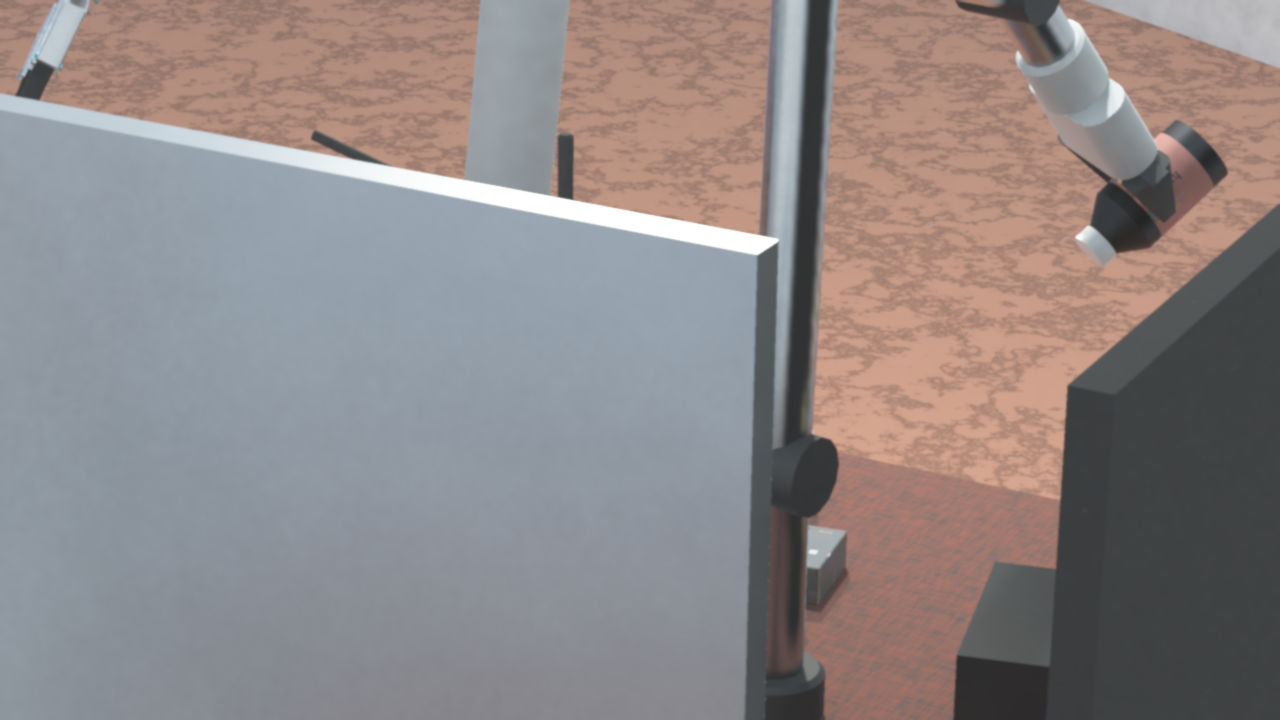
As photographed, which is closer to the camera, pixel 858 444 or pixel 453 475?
pixel 453 475

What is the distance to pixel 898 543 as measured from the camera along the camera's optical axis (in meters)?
2.563

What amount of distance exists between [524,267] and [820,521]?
1.147m

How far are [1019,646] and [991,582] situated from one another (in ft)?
0.313

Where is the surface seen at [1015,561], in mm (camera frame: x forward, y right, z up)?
(2536, 274, -147)

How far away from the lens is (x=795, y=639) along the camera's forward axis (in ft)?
7.444

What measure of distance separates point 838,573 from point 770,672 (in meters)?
0.246

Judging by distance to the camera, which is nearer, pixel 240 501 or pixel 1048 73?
pixel 240 501

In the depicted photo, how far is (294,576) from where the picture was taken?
1.594 meters

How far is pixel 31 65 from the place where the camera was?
251.0cm

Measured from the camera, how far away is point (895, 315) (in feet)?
16.721

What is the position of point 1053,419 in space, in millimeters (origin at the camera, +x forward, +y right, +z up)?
(4729, 563, -81)

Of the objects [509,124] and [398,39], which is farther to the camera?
[398,39]

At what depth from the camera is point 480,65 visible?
2514 mm

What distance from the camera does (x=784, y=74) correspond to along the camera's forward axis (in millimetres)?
2137

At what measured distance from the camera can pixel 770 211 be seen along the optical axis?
7.114 ft

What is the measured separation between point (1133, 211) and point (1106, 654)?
1.158m
